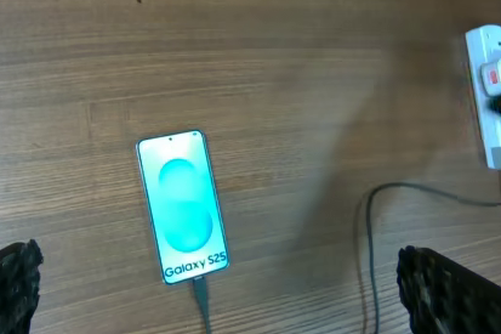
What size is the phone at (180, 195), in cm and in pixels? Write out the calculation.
Real span ≈ 14.2 cm
Edges: (168, 135), (197, 274)
Span in pixels = √((197 − 168)² + (274 − 135)²) = 142 px
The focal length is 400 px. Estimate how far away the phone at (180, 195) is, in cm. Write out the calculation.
Depth = focal length × real span / span in pixels = 400 × 14.2 / 142 = 40.0 cm
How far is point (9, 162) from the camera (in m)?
0.357
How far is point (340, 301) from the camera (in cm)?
44.8
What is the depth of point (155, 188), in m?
0.392
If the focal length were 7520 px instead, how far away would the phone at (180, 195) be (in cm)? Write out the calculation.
Depth = focal length × real span / span in pixels = 7520 × 14.2 / 142 = 752.0 cm
